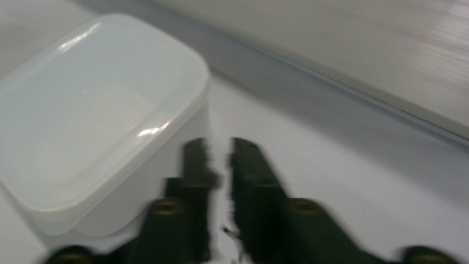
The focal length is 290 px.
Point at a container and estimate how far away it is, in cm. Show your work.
Pixel: (73, 123)
Edge pixels: (9, 191), (199, 55)
Size in the image = sqrt((199 - 9)^2 + (191 - 55)^2) = 234 px
Real size: about 12.1 cm
Distance from the camera = focal length * real size / size in the image = 290 * 12.1 / 234 = 15.0 cm
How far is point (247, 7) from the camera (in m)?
0.259
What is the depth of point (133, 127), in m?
0.145
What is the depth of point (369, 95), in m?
0.205
